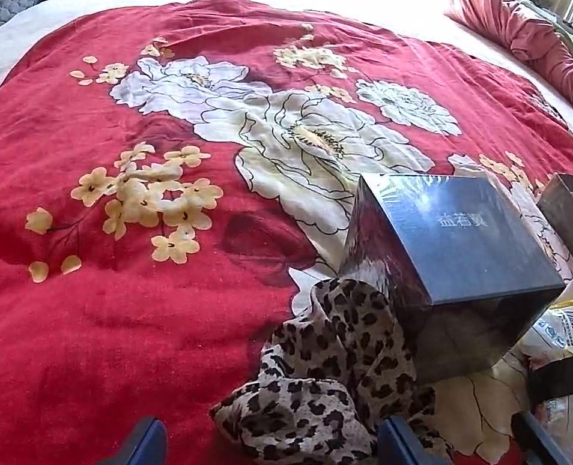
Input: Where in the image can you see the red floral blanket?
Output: column 38, row 325
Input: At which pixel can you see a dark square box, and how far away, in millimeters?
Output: column 447, row 264, 123 mm
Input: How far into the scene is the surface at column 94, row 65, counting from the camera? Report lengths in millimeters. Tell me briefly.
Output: Depth: 324 mm.
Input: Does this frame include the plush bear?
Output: no
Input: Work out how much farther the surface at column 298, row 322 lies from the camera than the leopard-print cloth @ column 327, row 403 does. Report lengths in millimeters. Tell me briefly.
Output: It's 25 mm deeper.
